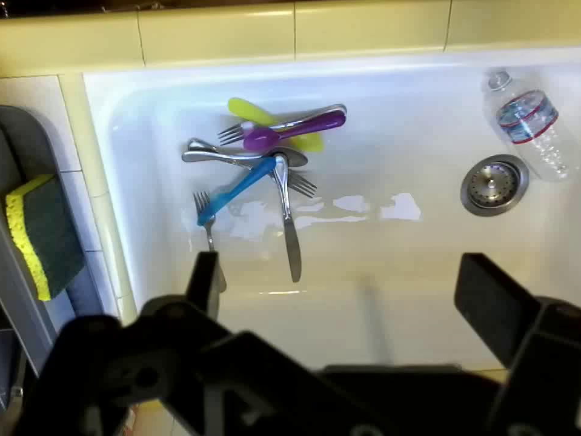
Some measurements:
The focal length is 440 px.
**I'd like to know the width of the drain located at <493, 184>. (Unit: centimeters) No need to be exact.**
Maybe 11cm.

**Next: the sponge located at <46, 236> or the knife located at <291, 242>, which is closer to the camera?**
The sponge is nearer.

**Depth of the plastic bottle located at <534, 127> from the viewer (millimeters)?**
640mm.

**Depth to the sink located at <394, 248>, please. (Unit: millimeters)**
The depth is 777mm.

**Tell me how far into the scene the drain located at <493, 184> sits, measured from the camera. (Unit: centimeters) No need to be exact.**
Somewhere near 72cm.

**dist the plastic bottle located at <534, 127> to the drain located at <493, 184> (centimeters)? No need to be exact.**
roughly 11cm

